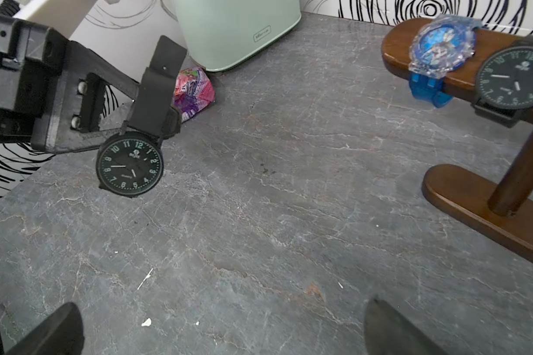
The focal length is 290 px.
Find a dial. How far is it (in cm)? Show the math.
Location: (519, 76)
Endpoints: (518, 46), (518, 108)
Size in the image = 108 − 46 = 62 px
True size ≈ 3.8 cm
Depth = focal length × true size / size in the image = 290 × 3.8 / 62 = 17.8 cm
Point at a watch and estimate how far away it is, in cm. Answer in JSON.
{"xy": [444, 39], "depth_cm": 21.0}
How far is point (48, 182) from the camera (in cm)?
49.5
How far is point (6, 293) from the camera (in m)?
0.374
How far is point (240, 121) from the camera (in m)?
0.463
